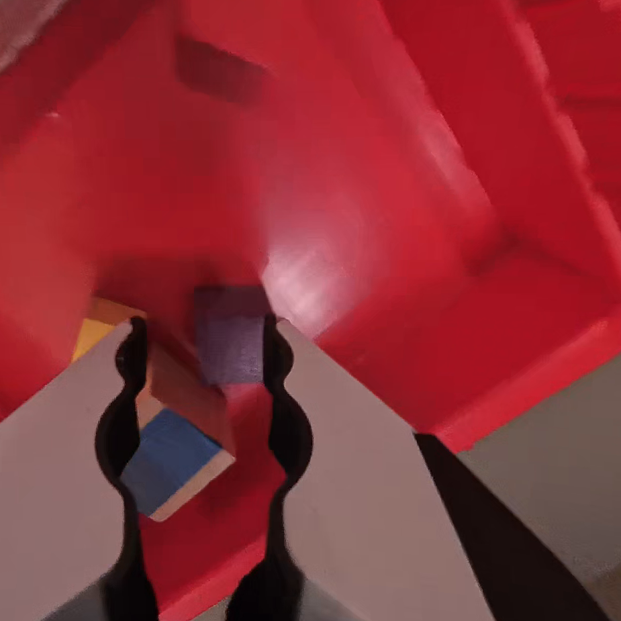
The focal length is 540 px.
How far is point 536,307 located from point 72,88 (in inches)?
6.04

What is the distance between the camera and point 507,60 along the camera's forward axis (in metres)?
0.140

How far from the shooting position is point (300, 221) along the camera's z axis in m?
0.186

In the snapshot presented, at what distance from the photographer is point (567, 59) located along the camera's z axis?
4.97 inches

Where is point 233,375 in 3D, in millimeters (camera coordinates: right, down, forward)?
(-27, 22, 174)

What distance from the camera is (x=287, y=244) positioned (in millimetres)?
188

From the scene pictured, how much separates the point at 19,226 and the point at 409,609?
0.157m

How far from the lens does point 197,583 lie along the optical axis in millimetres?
179

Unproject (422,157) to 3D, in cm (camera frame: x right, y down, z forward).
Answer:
(3.2, -4.7, 18.9)

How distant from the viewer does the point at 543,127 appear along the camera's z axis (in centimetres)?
14.7

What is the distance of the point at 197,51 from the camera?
160 mm

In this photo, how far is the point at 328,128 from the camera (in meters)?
0.178

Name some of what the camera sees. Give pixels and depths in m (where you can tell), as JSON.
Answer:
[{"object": "purple cube", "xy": [227, 340], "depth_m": 0.169}, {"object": "red cube", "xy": [240, 5], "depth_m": 0.135}, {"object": "yellow cube", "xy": [99, 328]}, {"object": "red bin", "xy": [438, 86], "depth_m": 0.173}, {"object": "blue-topped cube", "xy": [178, 455], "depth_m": 0.164}]
